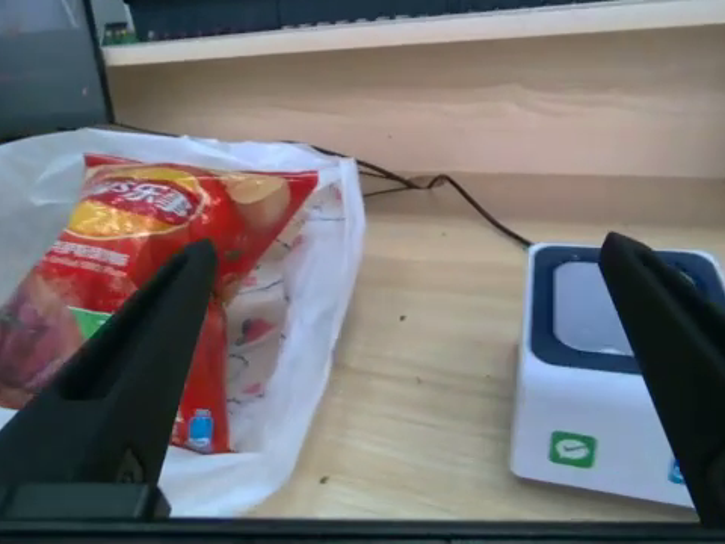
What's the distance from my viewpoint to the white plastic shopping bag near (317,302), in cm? 29.9
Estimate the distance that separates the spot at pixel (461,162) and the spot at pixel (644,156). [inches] 7.5
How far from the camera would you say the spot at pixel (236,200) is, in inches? 11.7
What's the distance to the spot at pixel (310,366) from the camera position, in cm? 26.7
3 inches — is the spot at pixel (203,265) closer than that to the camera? No.
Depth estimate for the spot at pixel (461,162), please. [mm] 579
